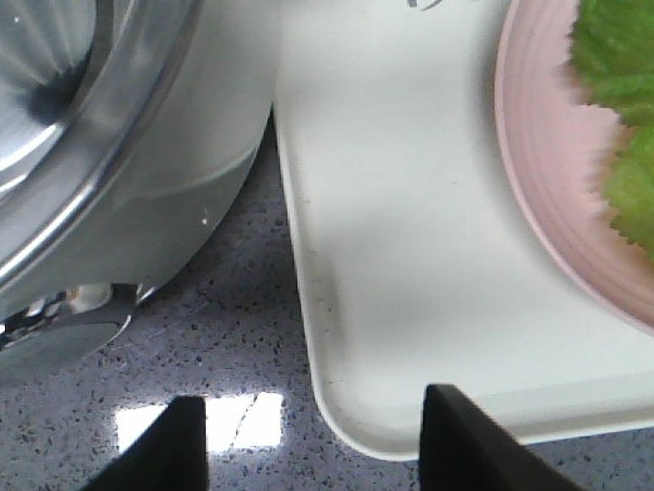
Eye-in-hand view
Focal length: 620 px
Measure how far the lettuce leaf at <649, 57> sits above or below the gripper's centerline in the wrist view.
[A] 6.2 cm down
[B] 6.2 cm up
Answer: [B] 6.2 cm up
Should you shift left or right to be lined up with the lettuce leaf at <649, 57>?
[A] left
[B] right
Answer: [B] right
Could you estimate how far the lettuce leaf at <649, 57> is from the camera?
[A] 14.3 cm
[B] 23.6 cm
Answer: [B] 23.6 cm
